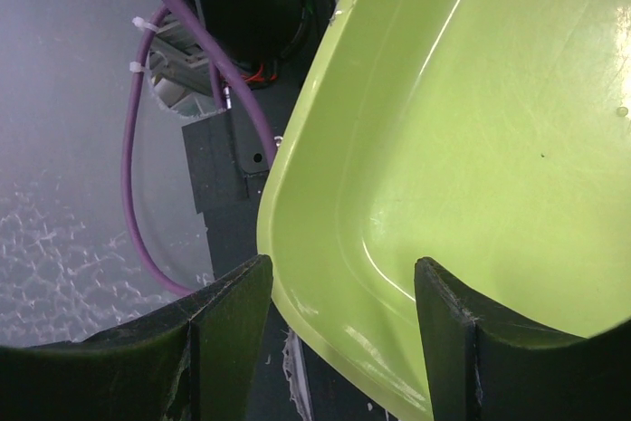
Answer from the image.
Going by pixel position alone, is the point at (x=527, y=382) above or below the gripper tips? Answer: below
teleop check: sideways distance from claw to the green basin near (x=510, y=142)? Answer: 0.095 m to the right
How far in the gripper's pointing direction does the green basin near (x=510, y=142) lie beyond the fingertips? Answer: 0.102 m
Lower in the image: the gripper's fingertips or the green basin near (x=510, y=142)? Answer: the gripper's fingertips
